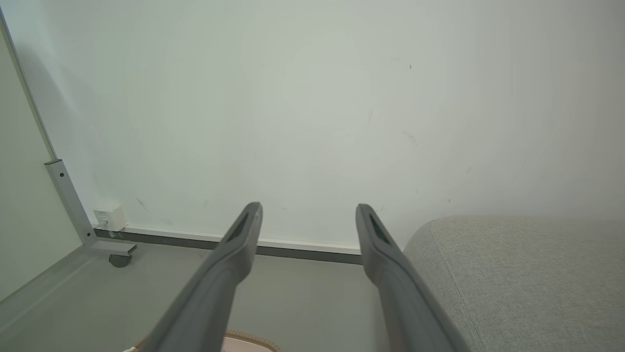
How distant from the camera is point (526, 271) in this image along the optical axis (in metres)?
0.29

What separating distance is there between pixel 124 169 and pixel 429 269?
0.96 meters

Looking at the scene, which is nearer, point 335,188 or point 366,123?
point 366,123

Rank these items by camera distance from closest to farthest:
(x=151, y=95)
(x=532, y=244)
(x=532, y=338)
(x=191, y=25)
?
(x=532, y=338)
(x=532, y=244)
(x=191, y=25)
(x=151, y=95)

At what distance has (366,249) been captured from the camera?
89 millimetres

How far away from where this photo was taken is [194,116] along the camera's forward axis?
684mm

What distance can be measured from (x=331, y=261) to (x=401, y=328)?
30.71 inches

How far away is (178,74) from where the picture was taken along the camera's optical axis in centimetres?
63.9

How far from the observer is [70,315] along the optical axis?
64.3 cm

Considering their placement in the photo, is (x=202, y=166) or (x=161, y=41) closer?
(x=161, y=41)

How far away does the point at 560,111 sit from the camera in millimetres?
513

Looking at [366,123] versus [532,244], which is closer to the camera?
[532,244]

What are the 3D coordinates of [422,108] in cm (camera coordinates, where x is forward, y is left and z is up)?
(57.0, -26.7, 20.9)

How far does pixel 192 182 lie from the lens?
0.78 m

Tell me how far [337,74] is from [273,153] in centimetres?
26.9

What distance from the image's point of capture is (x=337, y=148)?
0.65 meters

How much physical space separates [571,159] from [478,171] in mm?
212

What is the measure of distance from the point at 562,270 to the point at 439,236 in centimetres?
15.9

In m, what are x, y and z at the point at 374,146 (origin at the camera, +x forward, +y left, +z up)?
(0.631, -0.166, 0.128)

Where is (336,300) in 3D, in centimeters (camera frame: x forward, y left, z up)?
(68.3, -7.2, -30.2)

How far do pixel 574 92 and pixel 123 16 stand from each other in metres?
1.11

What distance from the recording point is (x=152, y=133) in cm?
73.1

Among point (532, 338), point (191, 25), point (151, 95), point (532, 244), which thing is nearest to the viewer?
point (532, 338)
